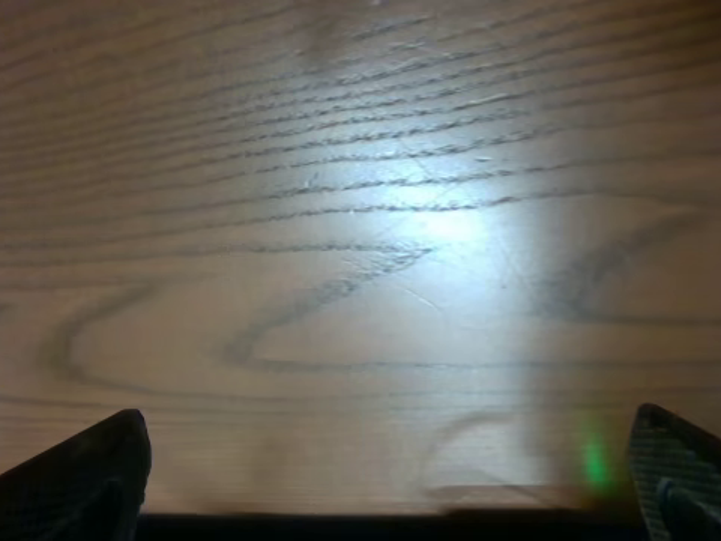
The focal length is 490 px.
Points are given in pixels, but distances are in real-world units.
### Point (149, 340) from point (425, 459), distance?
0.147 meters

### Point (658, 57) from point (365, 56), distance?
0.075 meters

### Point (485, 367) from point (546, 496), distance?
0.112 meters

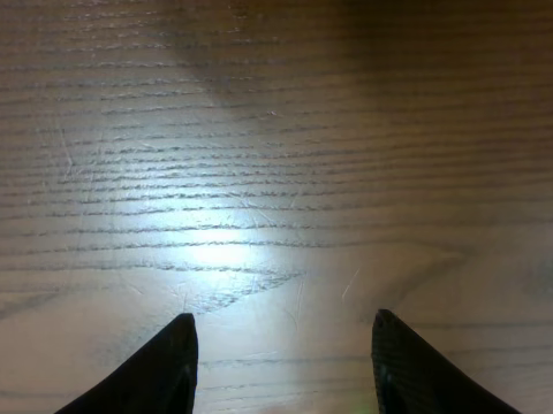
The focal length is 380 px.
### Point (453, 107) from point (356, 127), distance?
0.041 meters

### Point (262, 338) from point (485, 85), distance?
0.159 meters

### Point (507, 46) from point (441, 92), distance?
0.029 meters

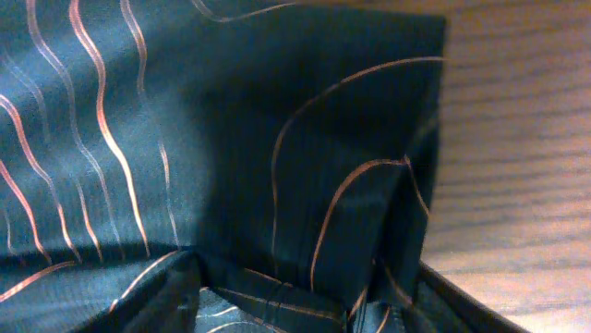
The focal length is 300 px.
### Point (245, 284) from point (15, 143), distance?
0.077 meters

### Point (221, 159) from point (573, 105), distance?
0.092 meters

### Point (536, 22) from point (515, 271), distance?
0.071 meters

